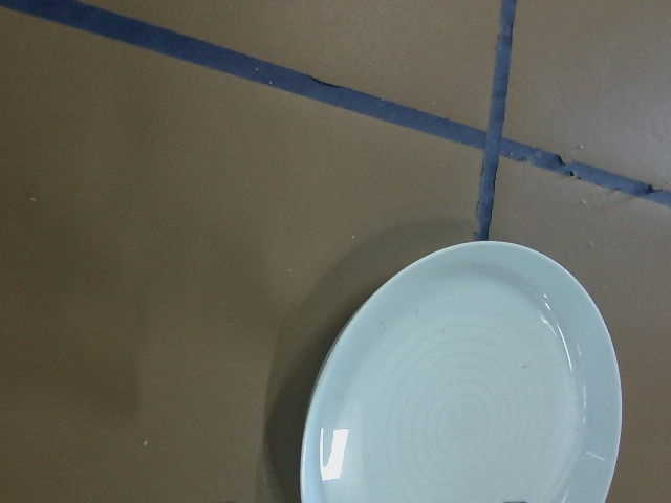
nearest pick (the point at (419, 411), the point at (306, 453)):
The point at (306, 453)
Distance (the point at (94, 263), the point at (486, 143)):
192 mm
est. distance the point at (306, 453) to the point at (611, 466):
180 mm
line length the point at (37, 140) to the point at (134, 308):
68 mm
